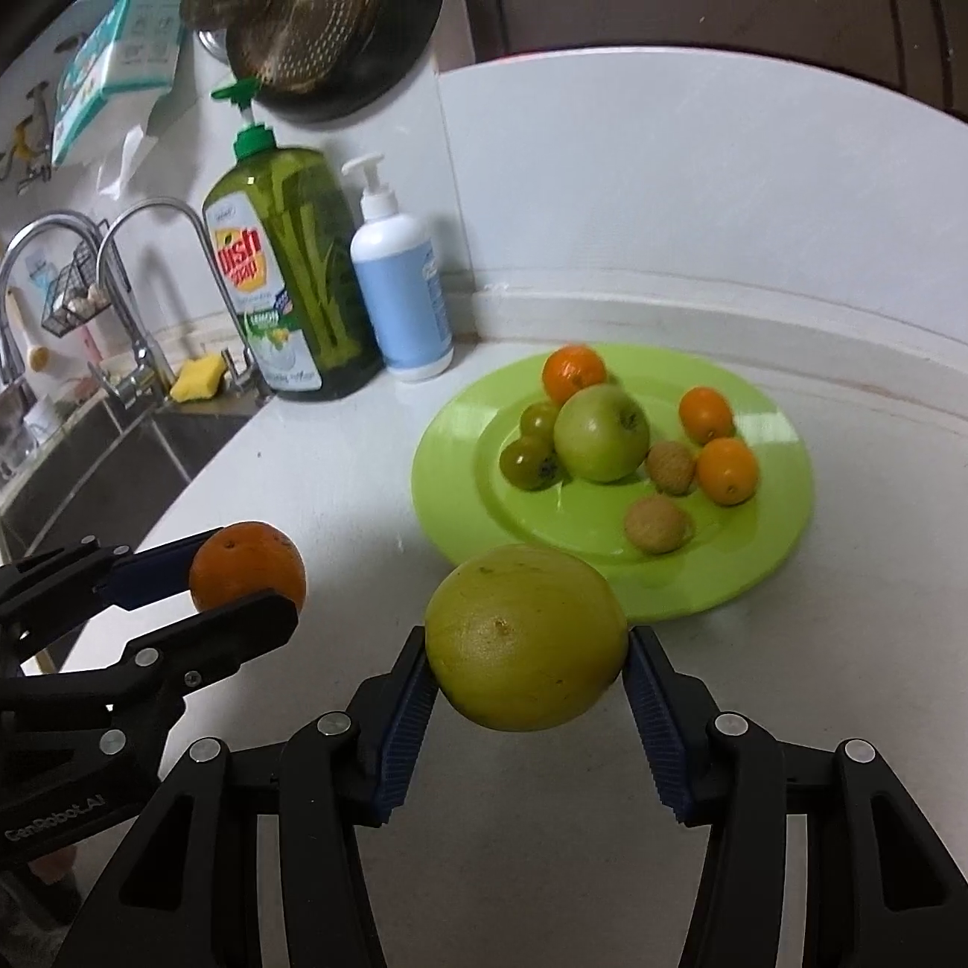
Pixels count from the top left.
Viewing this image upside down (turned, not mirrored), which side of the green apple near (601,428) is the orange near (249,556) on, left or right?
right
Which of the green apple or the orange near (249,556) would a right-to-left scan of the image pass over first?
the green apple
After a quarter turn clockwise of the image, which of the green apple or the yellow-green fruit near (526,630) lies closer to the left edge?
the yellow-green fruit
With only the camera's flash lighting them and equally reflective surfaces, which should I tell someone will look brighter, the yellow-green fruit near (526,630) or the green apple?
the yellow-green fruit
